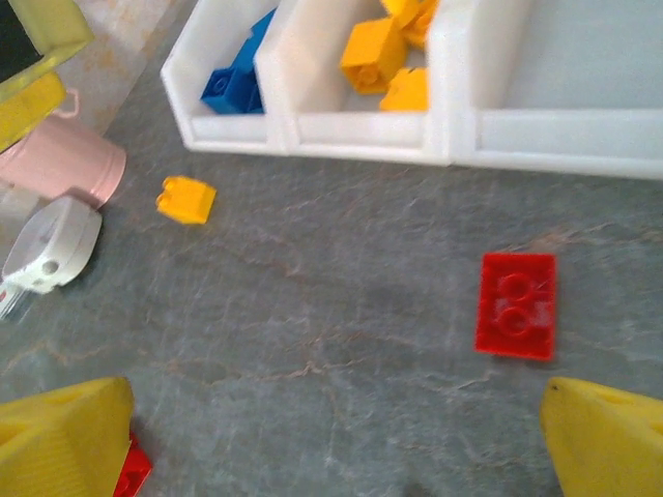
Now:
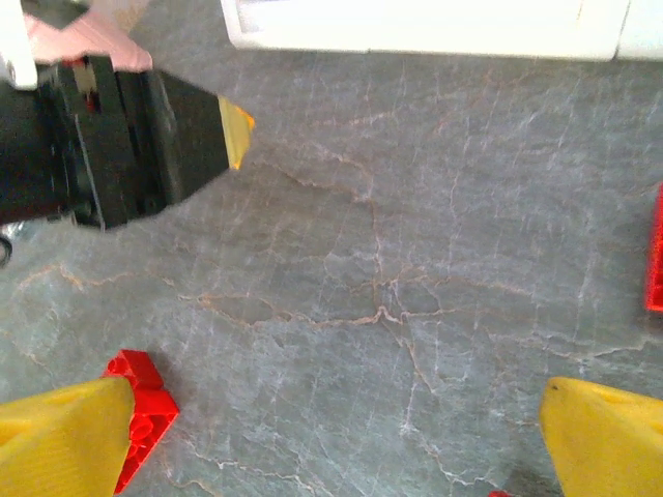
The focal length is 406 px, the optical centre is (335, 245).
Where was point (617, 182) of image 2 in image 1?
[469, 252]
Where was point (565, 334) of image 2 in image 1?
[437, 373]
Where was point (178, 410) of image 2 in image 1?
[151, 466]
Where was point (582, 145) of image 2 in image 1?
[446, 224]
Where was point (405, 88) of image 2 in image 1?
[323, 180]
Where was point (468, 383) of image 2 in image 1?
[373, 418]
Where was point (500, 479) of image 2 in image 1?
[397, 494]
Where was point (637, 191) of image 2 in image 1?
[482, 258]
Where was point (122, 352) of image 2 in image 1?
hidden
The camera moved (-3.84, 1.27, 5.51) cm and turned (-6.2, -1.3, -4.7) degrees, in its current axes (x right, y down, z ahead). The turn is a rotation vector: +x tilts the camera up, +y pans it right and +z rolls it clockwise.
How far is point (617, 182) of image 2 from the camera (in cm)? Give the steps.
Match in image 1: (469, 252)
Lens distortion: small
With the camera's turn undone = (469, 252) rotated by (6.2, 1.3, 4.7) degrees = (480, 219)
Disparity in x = 480 - 617 = -137 px
Pixels from centre = 480 - 335 = 145 px
Depth = (focal length * move right - pixels from centre * move ahead) / disparity = (406 * (-3.84) - 145 * 5.51) / (-137) = (-1559.04 - 798.95) / (-137) = -2357.99 / (-137) = 17.2 cm
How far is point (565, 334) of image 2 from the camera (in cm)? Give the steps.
Match in image 1: (437, 373)
Lens distortion: small
With the camera's turn undone = (437, 373) rotated by (6.2, 1.3, 4.7) degrees = (435, 335)
Disparity in x = 435 - 565 = -130 px
Pixels from centre = 435 - 335 = 100 px
Depth = (focal length * move right - pixels from centre * move ahead) / disparity = (406 * (-3.84) - 100 * 5.51) / (-130) = (-1559.04 - 551) / (-130) = -2110.04 / (-130) = 16.2 cm
